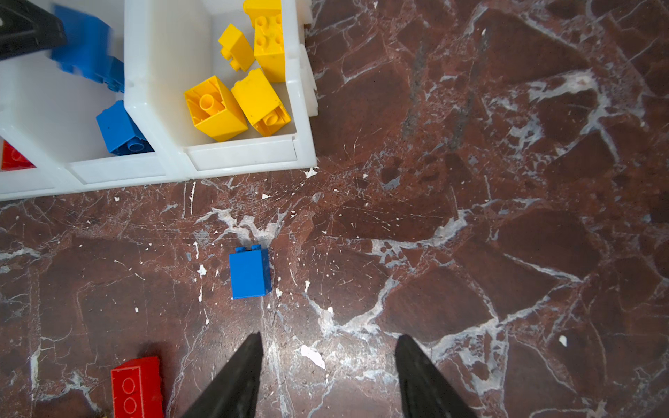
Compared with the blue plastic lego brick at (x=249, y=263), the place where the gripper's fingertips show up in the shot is lower.
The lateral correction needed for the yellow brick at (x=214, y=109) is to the left.
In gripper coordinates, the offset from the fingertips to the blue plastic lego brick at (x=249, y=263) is 72 mm left, 48 mm down and 107 mm forward.
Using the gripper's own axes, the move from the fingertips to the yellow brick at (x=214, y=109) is 99 mm left, 69 mm up and 153 mm forward.
